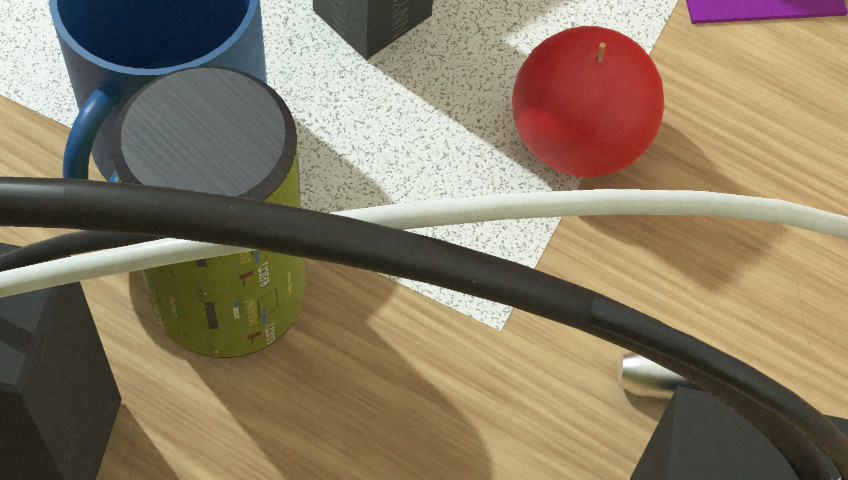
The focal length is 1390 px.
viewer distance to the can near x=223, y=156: 49 centimetres
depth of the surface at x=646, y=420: 58 centimetres
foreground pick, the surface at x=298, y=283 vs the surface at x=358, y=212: the surface at x=358, y=212
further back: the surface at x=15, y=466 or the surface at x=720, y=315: the surface at x=720, y=315
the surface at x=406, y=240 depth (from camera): 27 centimetres
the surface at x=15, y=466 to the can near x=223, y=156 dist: 14 centimetres
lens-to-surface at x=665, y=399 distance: 58 centimetres
